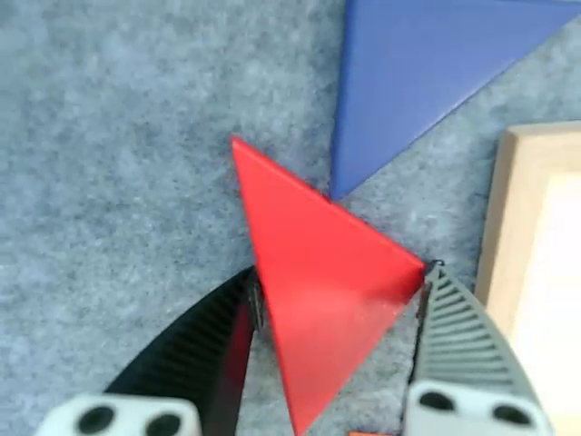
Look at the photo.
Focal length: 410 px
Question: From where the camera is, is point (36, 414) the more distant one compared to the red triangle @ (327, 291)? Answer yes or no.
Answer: yes

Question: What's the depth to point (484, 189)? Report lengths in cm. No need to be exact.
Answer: 11 centimeters

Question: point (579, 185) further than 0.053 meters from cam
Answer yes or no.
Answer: yes

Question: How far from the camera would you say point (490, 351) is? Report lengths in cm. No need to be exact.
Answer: 9 centimeters

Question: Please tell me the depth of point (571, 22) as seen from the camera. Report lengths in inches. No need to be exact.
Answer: 4 inches

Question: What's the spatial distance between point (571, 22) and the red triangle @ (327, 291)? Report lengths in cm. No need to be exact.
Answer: 9 centimeters

